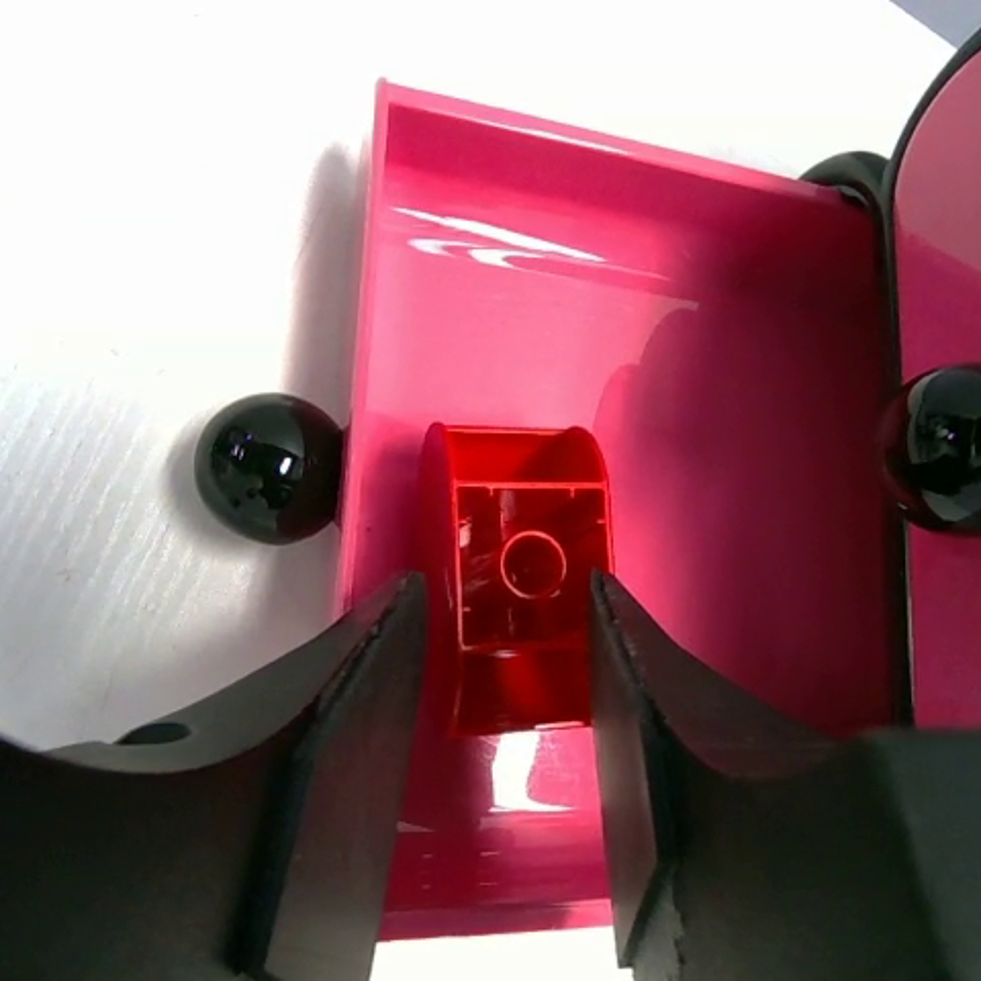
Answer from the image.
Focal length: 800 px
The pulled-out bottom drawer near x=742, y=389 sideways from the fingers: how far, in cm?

right 6.3 cm

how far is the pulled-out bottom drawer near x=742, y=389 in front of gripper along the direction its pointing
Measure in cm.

8.4 cm

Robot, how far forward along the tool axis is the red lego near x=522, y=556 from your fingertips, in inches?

0.3 in

